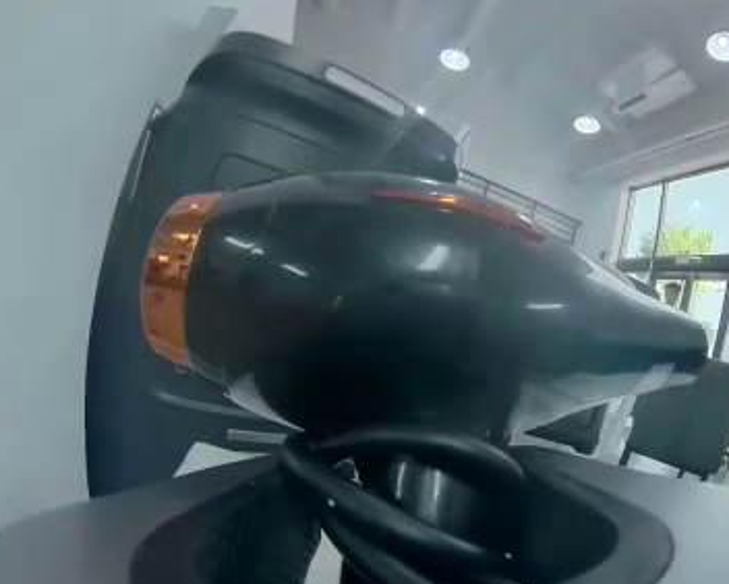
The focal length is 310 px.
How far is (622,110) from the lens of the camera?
3930 millimetres

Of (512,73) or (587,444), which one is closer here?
(587,444)

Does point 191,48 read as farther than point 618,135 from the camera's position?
No

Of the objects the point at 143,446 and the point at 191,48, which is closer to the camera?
the point at 143,446

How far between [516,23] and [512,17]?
136 mm

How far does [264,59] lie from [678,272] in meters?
6.412

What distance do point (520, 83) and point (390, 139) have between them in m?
6.973

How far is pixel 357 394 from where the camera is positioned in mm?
93

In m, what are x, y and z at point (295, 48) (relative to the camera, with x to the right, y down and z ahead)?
(-0.107, -0.335, 0.372)

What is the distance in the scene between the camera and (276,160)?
0.445 m

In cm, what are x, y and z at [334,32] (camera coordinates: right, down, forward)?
(-75.6, -504.2, 511.6)

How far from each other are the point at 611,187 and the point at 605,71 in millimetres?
2608

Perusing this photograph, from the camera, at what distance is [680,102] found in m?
3.110

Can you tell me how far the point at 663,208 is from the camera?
13.616ft

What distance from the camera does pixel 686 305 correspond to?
3489 mm

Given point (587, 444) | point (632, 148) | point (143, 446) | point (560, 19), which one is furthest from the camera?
point (632, 148)

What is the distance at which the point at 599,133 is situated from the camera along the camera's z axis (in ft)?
16.200

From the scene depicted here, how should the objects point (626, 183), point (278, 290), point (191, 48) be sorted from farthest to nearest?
point (626, 183)
point (191, 48)
point (278, 290)

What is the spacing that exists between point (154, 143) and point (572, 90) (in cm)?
685.9

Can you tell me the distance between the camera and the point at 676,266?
3.794 m

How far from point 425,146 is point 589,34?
5871 mm

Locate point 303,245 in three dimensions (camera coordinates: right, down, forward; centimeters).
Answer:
(-1.8, -1.3, 9.0)

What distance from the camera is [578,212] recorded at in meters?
5.871
